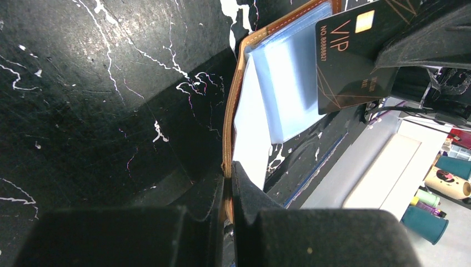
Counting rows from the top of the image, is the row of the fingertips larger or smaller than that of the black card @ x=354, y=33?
The row number is larger for the fingertips.
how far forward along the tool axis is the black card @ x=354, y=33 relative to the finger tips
Close to 48 millimeters.
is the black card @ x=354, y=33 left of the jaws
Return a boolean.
false
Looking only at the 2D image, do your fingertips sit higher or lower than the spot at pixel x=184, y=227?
In the 2D image, the fingertips appear higher than the spot at pixel x=184, y=227.
